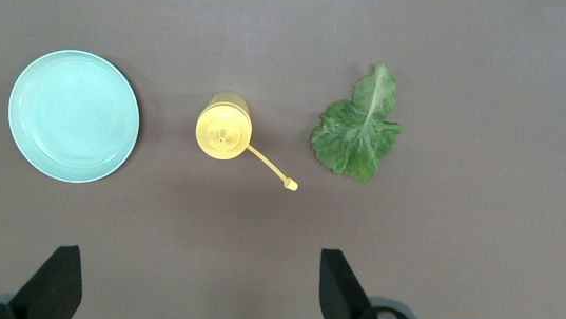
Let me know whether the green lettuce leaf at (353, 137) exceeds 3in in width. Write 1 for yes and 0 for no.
1

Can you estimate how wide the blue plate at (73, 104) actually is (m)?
Somewhere near 0.196m.

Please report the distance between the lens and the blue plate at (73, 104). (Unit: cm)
61.7cm, roughly.

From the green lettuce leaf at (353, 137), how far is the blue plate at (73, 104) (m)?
About 0.421m apart.

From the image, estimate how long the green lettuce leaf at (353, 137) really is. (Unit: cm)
Looks like 16.2cm.

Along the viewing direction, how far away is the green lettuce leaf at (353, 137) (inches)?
I'd say 23.3in.

